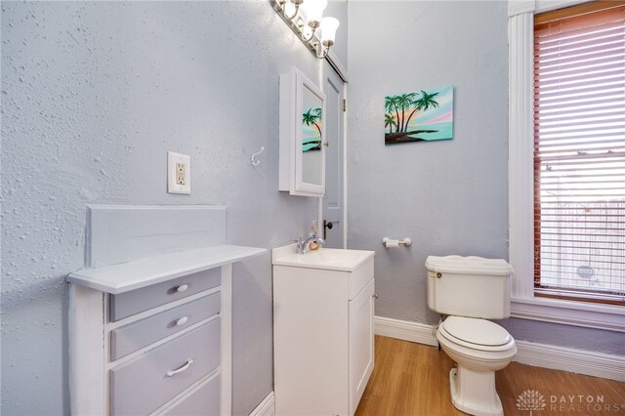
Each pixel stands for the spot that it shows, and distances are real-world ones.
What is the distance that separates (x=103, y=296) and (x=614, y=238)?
2.54 m

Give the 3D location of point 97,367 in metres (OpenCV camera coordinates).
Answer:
(-0.51, 0.38, 0.66)

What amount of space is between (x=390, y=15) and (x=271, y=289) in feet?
7.43

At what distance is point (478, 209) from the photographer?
1.98 meters

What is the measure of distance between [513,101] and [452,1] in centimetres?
87

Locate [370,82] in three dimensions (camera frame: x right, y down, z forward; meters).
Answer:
(0.48, -1.03, 2.29)

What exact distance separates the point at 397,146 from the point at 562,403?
71.3 inches

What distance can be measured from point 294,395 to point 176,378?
2.31 feet

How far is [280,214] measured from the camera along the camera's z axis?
1445 millimetres

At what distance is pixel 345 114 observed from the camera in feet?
7.76

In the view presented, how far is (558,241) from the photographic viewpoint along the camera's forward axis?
181 cm

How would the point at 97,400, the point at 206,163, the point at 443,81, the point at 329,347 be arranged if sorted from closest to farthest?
the point at 97,400 → the point at 206,163 → the point at 329,347 → the point at 443,81

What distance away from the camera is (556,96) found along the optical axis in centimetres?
182

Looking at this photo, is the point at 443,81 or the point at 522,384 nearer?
the point at 522,384

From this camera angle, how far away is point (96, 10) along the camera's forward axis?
0.68m

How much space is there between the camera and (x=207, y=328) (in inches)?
37.7

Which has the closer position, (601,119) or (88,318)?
(88,318)

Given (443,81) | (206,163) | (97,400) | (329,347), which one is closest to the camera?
(97,400)

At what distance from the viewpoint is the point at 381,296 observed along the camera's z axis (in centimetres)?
225

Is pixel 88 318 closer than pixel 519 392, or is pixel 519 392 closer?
pixel 88 318

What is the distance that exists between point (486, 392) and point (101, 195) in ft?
6.12

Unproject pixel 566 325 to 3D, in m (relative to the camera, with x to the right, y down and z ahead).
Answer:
(1.63, 0.75, 1.78)

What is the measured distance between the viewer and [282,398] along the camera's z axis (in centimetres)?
136
